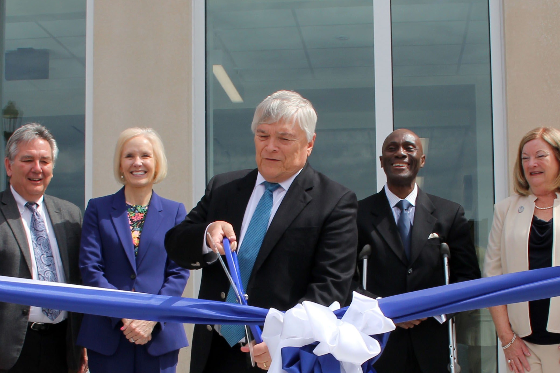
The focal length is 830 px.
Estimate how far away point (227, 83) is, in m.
6.332
